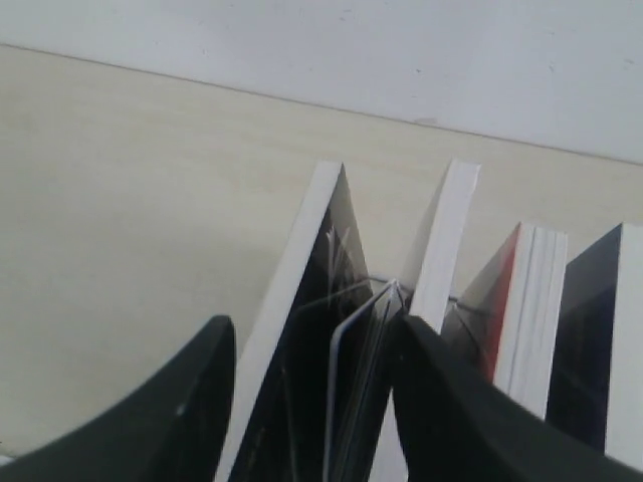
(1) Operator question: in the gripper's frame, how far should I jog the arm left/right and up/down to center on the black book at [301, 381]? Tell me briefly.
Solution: You'd move 0.006m left and 0.062m down.
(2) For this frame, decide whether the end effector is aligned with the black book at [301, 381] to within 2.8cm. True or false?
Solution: false
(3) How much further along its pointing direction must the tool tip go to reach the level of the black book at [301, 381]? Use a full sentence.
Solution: Measured along the approach axis, the fingertips are short of the black book at [301, 381] by 0.067m.
